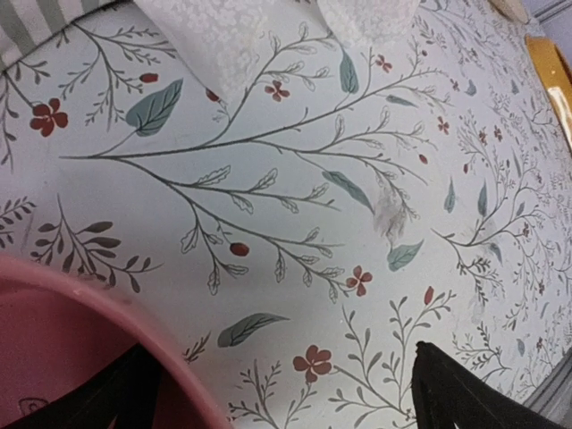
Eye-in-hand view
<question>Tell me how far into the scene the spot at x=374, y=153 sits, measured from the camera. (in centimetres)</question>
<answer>16.2cm</answer>
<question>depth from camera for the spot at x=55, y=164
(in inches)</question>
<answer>4.0in</answer>
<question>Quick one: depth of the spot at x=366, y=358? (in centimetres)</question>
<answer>14.0cm</answer>
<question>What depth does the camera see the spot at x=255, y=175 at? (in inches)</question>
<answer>5.2in</answer>
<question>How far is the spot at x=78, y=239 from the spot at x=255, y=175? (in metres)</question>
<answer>0.080m</answer>
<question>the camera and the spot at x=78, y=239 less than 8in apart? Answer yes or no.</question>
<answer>yes</answer>
